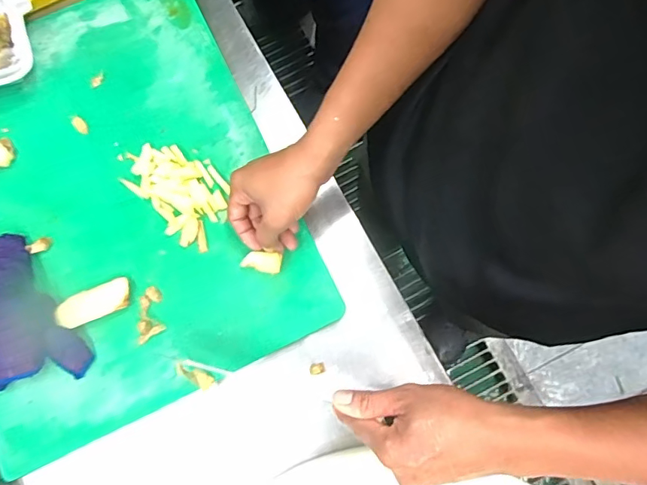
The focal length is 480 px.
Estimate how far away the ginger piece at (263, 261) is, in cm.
45.7
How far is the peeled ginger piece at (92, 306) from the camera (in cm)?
46.0
